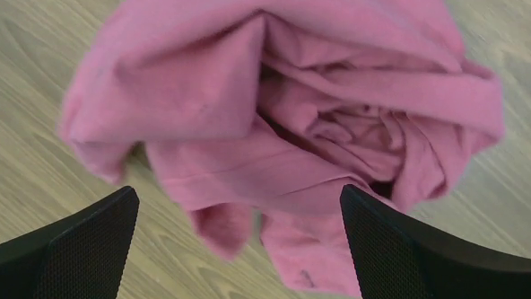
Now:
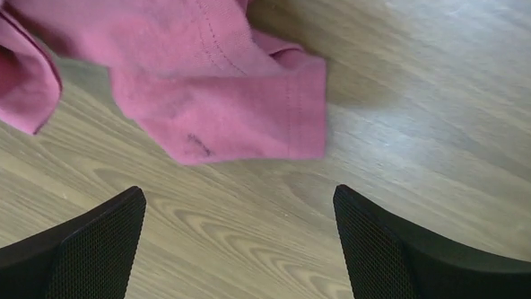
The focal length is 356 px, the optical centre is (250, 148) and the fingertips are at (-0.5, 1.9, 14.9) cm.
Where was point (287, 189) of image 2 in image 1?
out of view
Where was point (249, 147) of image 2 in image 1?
[340, 287]
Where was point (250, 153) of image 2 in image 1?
[340, 291]
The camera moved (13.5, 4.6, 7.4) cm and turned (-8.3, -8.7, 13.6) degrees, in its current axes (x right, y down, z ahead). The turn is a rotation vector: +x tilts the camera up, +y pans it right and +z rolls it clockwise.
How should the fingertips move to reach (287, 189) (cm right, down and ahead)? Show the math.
Same point in image 1: out of view, so can't triangulate
Depth by eye ≈ 22.1 cm
Right of the camera = (x - centre x) * depth / focal length = (287 - 250) * 22.1 / 356 = 2.3 cm
Down from the camera = (y - centre y) * depth / focal length = (189 - 148) * 22.1 / 356 = 2.5 cm
From the fingertips = (right, down, depth) - fingertips = (2.3, 2.5, 22.1) - (-0.5, 1.9, 14.9) = (2.8, 0.6, 7.2) cm
If I closed now, would that point be between the fingertips? no
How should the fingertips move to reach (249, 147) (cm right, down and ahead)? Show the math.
Same point in image 1: (340, 287)
Lens distortion: small
With the camera's turn undone = (340, 287) rotated by (8.3, 8.7, -13.6) degrees = (420, 205)
Parallax in x = 420 - 249 = 171 px
Pixels from centre = 420 - 250 = 170 px
Depth = (focal length * move right - pixels from centre * move ahead) / parallax = (356 * 13.5 - 170 * 7.4) / 171 = (4806 - 1258) / 171 = 3548 / 171 = 20.7 cm
Right of the camera = (x - centre x) * depth / focal length = (249 - 250) * 20.7 / 356 = -0.1 cm
Down from the camera = (y - centre y) * depth / focal length = (147 - 148) * 20.7 / 356 = -0.1 cm
From the fingertips = (right, down, depth) - fingertips = (-0.1, -0.1, 20.7) - (-0.5, 1.9, 14.9) = (0.4, -2.0, 5.8) cm
If I closed now, would that point be between the fingertips? no
